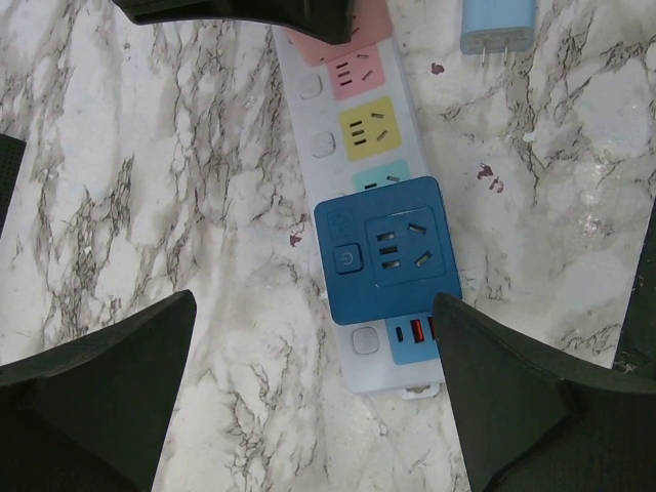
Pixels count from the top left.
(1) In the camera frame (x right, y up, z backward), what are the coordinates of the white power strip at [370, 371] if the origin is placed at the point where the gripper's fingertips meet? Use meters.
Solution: [0.030, -0.051, -0.084]
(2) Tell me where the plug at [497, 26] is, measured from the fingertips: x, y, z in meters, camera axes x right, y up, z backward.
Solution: [0.105, 0.152, -0.086]
